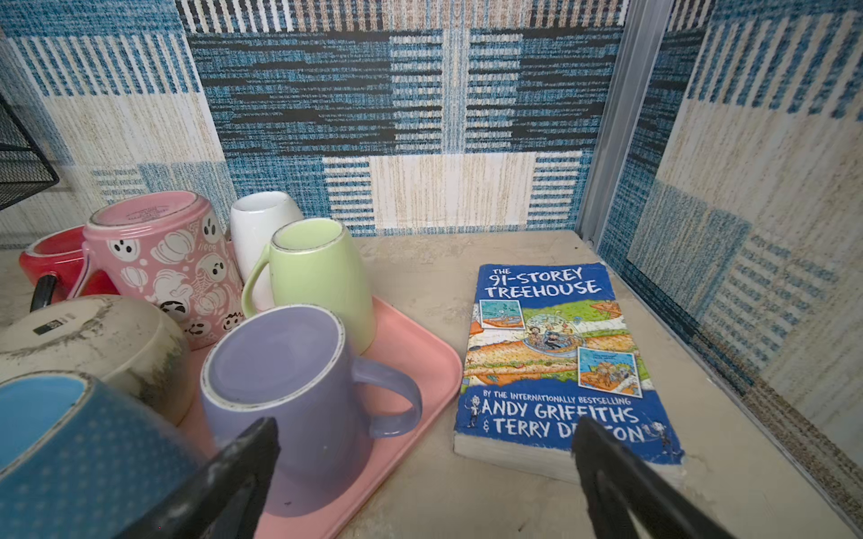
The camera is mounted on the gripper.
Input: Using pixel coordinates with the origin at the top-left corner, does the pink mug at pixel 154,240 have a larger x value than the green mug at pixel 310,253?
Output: no
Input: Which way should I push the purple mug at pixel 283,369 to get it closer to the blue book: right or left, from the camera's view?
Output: right
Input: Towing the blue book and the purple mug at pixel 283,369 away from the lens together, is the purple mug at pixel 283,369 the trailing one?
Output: yes
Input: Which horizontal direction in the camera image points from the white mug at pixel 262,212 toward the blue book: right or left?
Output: right
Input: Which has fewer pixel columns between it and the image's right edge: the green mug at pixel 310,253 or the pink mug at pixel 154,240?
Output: the green mug
